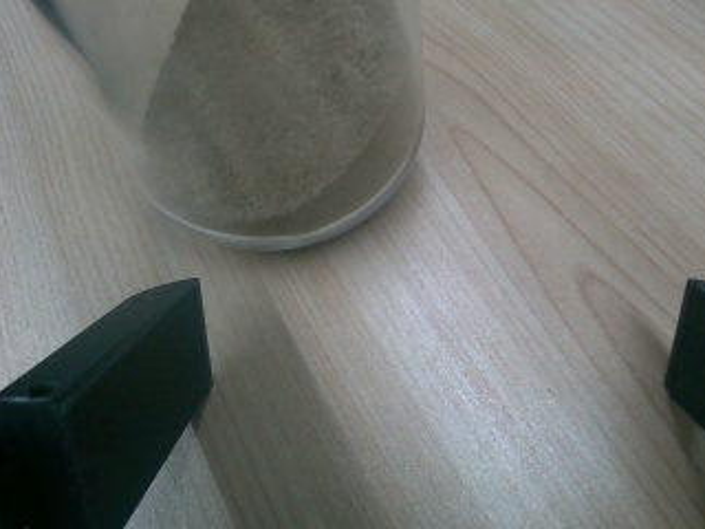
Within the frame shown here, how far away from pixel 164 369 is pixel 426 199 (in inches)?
3.25

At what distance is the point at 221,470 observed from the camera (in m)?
0.106

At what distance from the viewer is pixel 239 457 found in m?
0.107

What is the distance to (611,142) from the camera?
0.136m

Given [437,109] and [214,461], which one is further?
[437,109]

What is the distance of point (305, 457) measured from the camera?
4.14 inches

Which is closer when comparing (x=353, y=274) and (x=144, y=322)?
(x=144, y=322)

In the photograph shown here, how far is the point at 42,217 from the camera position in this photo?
0.465ft

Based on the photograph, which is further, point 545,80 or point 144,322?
point 545,80

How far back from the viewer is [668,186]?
128mm

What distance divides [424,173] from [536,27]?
0.073 metres

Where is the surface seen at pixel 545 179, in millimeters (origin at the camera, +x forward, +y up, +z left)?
(132, 24, -55)

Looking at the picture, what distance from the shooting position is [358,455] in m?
0.104

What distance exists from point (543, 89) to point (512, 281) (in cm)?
6.9

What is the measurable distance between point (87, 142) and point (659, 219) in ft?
0.556

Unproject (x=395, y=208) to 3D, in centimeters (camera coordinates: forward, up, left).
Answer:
(13.3, 1.6, -1.2)

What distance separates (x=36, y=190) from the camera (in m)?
0.146

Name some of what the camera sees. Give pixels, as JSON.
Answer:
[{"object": "tan jar", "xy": [269, 122]}]
